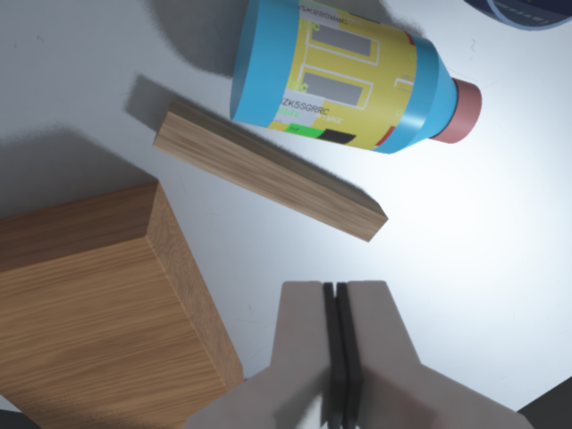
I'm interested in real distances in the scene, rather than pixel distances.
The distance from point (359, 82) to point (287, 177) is 7.1 centimeters.
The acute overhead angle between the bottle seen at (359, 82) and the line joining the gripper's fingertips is 17°.
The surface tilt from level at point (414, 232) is 0°.
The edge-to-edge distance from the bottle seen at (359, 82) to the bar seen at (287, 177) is 1.4 centimeters.
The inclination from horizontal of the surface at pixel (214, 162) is 0°.
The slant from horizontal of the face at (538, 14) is 84°.
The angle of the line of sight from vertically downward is 36°.
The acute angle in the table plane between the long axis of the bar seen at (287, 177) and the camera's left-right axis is 32°.
